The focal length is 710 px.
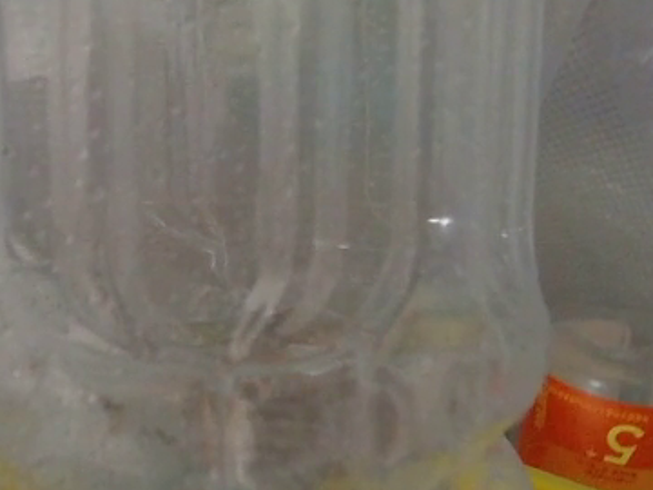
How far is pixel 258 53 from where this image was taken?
3.58 inches

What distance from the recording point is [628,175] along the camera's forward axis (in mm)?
219

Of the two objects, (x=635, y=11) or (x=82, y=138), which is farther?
(x=635, y=11)

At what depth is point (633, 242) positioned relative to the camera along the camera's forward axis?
240 mm

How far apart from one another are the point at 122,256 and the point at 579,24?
0.14m

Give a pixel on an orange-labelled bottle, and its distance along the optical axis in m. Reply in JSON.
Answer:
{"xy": [619, 425], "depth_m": 0.243}

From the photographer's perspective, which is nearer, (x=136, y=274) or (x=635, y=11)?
(x=136, y=274)

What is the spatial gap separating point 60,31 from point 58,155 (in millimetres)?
16

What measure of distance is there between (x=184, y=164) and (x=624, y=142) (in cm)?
15.7

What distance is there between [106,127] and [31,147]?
10 millimetres

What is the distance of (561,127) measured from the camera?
8.51 inches

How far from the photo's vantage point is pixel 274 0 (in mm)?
91

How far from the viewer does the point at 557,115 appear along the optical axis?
21.3 centimetres

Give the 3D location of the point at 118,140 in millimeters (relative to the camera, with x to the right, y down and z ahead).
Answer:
(-26, -13, 88)

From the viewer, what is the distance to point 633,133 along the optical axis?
0.20 metres

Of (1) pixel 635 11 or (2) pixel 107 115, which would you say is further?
(1) pixel 635 11

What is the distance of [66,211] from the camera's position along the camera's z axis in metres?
0.09

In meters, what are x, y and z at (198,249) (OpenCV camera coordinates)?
(-0.016, 0.001, 0.090)

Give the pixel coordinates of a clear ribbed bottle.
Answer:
(229,254)
